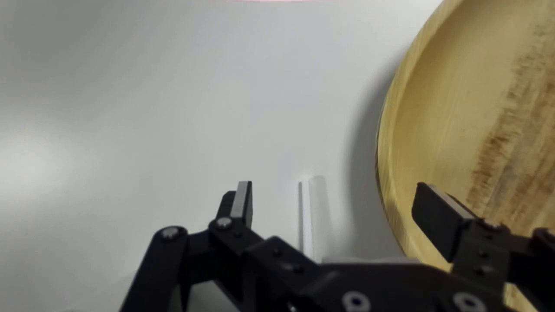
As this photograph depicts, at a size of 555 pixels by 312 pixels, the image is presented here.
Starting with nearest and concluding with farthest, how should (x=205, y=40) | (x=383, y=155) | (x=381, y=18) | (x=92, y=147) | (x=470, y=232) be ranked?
(x=470, y=232), (x=383, y=155), (x=381, y=18), (x=205, y=40), (x=92, y=147)

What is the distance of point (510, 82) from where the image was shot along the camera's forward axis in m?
0.174

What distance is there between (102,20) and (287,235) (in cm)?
23.6

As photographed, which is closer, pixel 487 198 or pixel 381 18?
pixel 487 198

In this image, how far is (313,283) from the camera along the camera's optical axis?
7.8 centimetres

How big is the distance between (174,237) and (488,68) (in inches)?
7.64

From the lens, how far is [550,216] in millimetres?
179

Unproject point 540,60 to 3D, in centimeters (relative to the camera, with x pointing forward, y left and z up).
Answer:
(16.8, -15.1, 5.4)

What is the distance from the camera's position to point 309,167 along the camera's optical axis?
227mm

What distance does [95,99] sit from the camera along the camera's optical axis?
0.841 ft

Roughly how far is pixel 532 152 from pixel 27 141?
392 mm

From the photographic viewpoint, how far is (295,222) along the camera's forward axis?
0.233 m

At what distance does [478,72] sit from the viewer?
17.7cm

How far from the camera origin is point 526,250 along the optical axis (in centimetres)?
10.5

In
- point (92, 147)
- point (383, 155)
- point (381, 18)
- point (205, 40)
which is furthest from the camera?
point (92, 147)

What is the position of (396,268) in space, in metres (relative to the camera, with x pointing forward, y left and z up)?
(0.084, -0.035, -0.032)

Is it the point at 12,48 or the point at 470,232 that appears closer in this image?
the point at 470,232

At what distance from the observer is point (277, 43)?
224 mm

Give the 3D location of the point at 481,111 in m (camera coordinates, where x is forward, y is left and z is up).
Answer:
(0.181, -0.127, 0.027)

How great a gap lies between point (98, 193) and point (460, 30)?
297mm

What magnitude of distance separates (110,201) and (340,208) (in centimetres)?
19.8

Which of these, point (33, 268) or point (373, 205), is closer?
point (373, 205)

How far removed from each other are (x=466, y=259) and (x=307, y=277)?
0.163 feet
